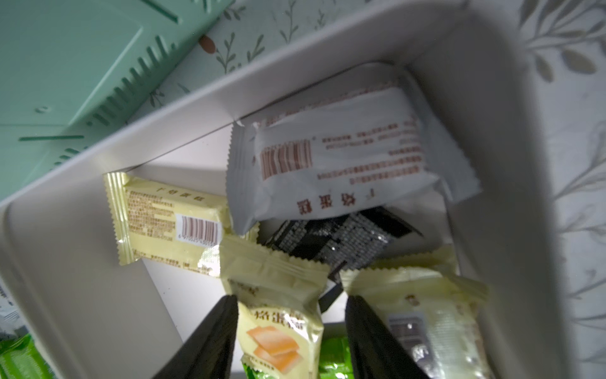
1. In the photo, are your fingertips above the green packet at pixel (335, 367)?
Yes.
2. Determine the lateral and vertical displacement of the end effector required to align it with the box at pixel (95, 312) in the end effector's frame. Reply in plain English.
Relative to where the gripper currently aims, the box at pixel (95, 312) lies 0.106 m left and 0.019 m down.
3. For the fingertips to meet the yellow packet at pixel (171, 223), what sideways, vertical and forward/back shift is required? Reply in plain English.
I can touch the yellow packet at pixel (171, 223) with my fingertips by moving 0.066 m left, 0.020 m up and 0.030 m forward.
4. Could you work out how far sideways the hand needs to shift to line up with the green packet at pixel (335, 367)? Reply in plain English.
To be in line with the green packet at pixel (335, 367), the fingertips should slide 0.022 m right.
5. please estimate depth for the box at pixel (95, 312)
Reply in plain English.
The box at pixel (95, 312) appears at a camera distance of 0.112 m.
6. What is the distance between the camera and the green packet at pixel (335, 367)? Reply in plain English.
The green packet at pixel (335, 367) sits 0.116 m from the camera.
